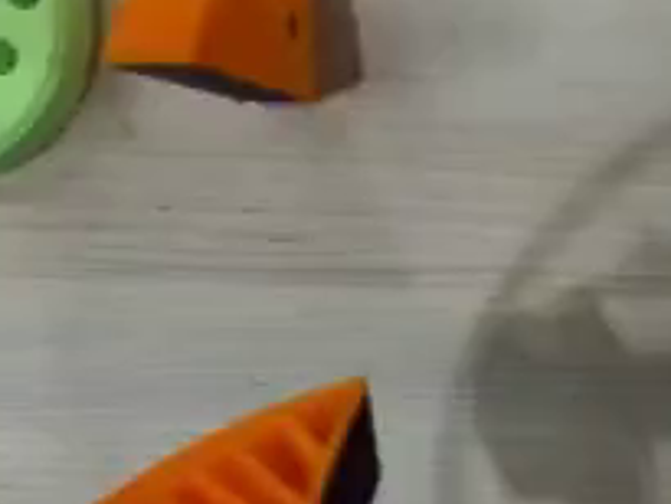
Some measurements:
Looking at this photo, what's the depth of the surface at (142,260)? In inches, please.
14.9 in
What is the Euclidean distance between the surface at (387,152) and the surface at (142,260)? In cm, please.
8.1 cm
